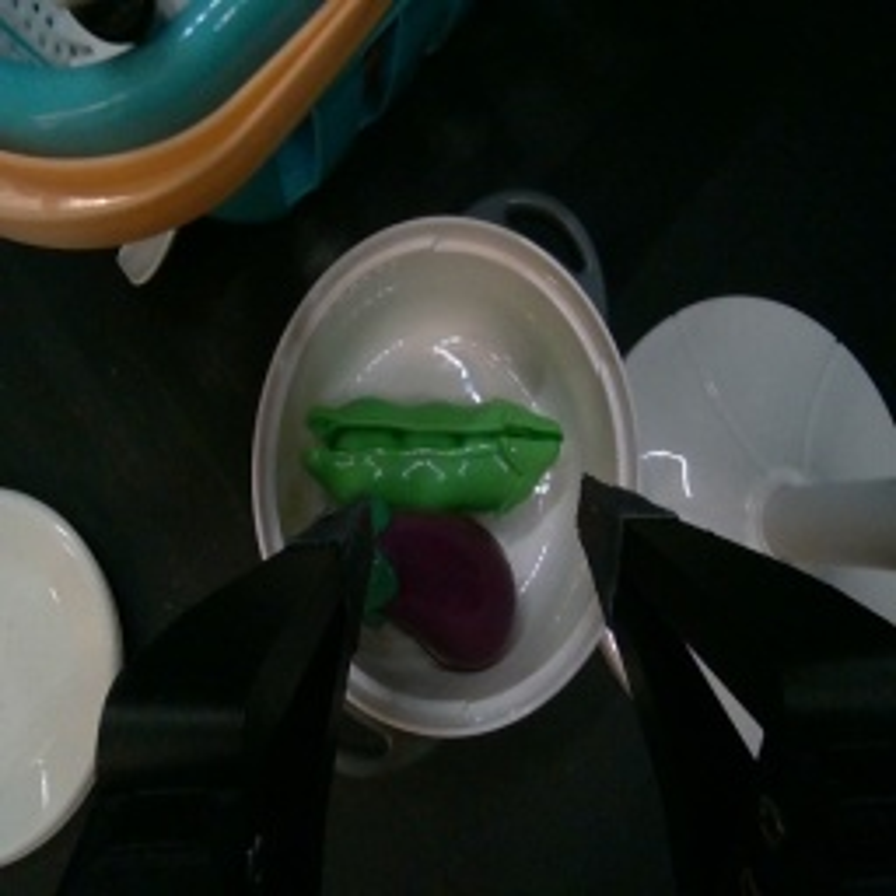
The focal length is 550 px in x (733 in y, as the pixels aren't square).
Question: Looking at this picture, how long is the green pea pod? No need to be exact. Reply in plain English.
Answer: close to 8 cm

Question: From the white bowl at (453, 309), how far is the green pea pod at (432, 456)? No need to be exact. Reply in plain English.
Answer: 4 cm or so.

